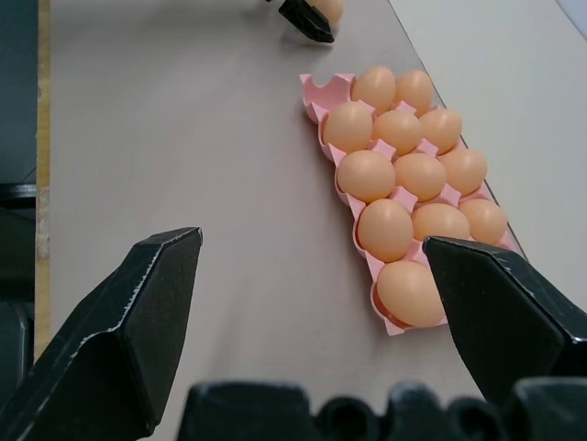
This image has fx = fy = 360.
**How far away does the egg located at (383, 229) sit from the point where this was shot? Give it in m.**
0.244

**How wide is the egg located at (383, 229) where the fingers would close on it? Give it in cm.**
3.9

